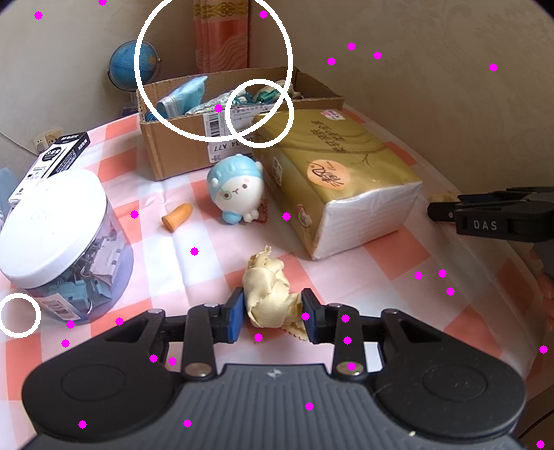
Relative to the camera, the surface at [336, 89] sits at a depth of 0.43 m.
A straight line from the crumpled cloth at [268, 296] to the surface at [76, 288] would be 0.12 m long.
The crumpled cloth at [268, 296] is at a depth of 0.14 m.
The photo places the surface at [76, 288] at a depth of 0.12 m.
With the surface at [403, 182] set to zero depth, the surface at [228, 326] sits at -0.07 m.
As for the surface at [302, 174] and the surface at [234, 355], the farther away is the surface at [302, 174].
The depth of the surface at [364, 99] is 0.38 m.
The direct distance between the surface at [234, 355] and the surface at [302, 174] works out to 0.12 m.
